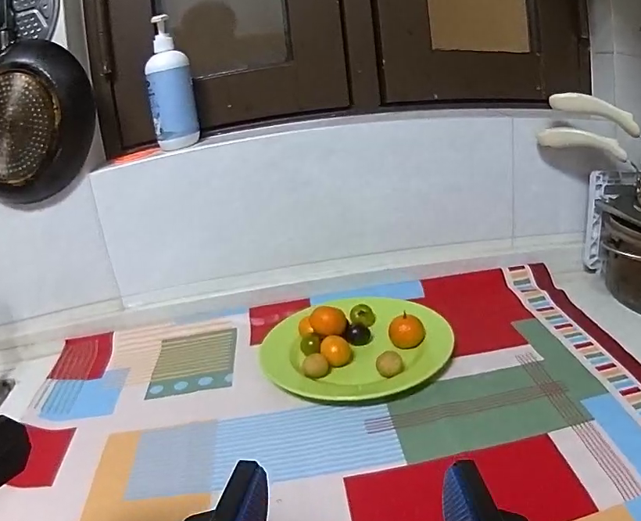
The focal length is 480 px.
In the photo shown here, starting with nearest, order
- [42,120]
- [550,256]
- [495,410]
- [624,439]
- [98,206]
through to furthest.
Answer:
1. [624,439]
2. [495,410]
3. [42,120]
4. [98,206]
5. [550,256]

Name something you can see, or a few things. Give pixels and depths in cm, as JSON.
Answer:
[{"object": "colourful patchwork mat", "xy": [426, 470], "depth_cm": 36.3}, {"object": "green plate", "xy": [426, 364], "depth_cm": 48.5}]

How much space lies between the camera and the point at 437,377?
0.485m

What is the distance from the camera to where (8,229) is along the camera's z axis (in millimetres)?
611

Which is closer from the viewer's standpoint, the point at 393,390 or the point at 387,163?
the point at 393,390

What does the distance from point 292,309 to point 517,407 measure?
336mm

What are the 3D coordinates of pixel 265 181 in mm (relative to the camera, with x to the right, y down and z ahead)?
(-73, -106, 634)

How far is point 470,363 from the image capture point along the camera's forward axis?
501 mm

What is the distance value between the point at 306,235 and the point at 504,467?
412 mm

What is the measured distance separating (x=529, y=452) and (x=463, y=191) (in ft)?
1.315

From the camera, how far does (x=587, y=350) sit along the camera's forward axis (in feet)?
1.608

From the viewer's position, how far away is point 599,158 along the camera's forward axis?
2.150 feet

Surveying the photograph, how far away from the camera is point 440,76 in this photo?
668 millimetres

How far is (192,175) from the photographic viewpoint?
0.622 m

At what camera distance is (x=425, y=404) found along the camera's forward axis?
0.447 metres

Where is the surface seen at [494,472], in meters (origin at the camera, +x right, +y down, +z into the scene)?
(0.143, 0.170, 0.348)

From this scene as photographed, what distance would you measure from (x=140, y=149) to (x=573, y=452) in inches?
26.01

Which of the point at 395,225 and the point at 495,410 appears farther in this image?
the point at 395,225
